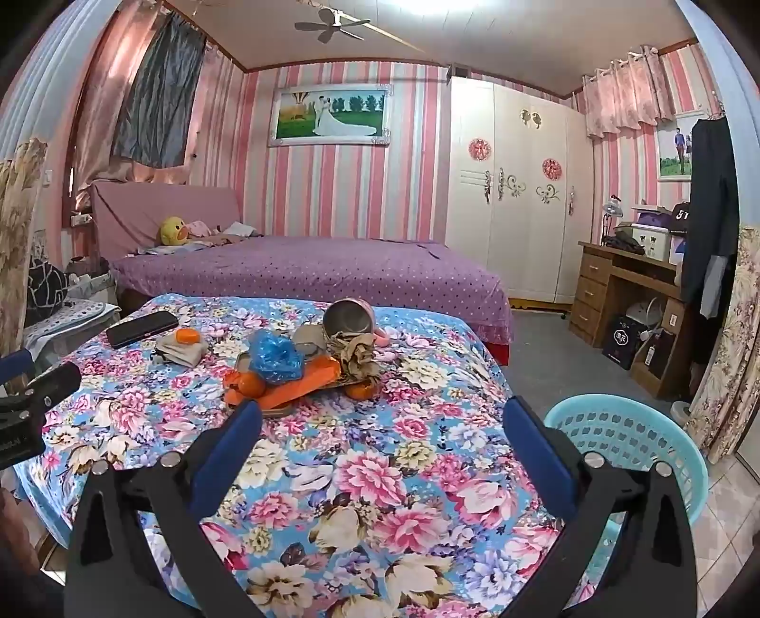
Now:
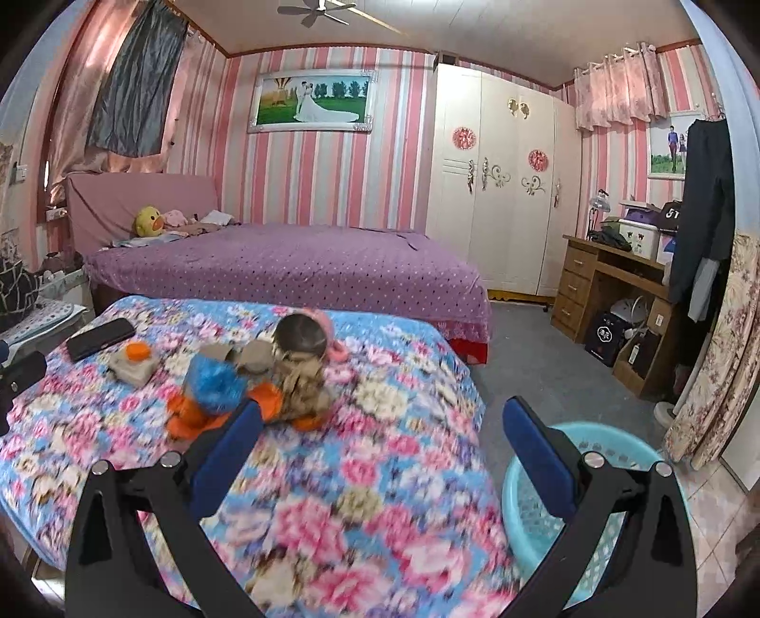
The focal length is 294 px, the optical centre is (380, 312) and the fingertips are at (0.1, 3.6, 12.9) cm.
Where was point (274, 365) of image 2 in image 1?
[326, 344]
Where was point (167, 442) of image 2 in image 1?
[225, 411]
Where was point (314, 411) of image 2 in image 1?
[369, 378]
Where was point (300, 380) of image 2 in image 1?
[357, 349]
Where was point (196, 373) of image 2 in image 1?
[260, 344]
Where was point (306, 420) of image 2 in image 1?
[360, 387]
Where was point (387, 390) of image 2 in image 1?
[428, 366]
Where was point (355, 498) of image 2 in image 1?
[411, 449]
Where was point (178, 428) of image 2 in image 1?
[236, 398]
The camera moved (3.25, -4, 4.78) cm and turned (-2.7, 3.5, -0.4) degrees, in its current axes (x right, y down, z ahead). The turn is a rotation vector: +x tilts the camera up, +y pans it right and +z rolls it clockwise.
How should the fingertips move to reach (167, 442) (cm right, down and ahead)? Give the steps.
In image 1: (225, 411)
Lens distortion: too large to triangulate
Depth: about 22.2 cm
Right of the camera: about -22.1 cm
Down from the camera: about 13.6 cm
Offset = (right, down, depth) - fingertips = (-22.1, 13.6, 22.2) - (0.1, 3.6, 12.9) = (-22.2, 10.0, 9.3) cm
If I closed now, would that point be between the fingertips? no
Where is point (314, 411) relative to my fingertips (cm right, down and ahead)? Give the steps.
In image 1: (369, 378)
Lens distortion: too large to triangulate
Depth: about 27.8 cm
Right of the camera: about -6.7 cm
Down from the camera: about 10.0 cm
Offset = (right, down, depth) - fingertips = (-6.7, 10.0, 27.8) - (0.1, 3.6, 12.9) = (-6.8, 6.4, 14.9) cm
If I closed now, would that point be between the fingertips? no
